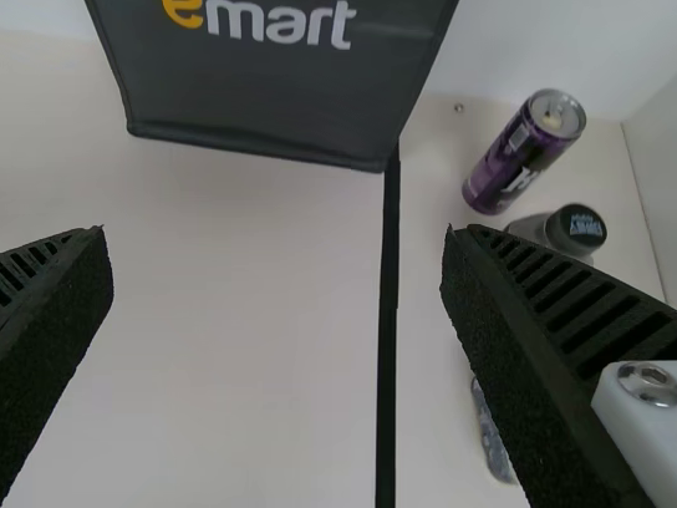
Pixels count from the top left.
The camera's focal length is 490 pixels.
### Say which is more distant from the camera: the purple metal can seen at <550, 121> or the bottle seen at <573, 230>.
purple metal can

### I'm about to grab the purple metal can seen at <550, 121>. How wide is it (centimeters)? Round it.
5

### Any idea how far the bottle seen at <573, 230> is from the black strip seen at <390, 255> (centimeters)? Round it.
19

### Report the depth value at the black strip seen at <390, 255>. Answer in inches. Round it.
20

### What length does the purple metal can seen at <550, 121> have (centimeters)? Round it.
16

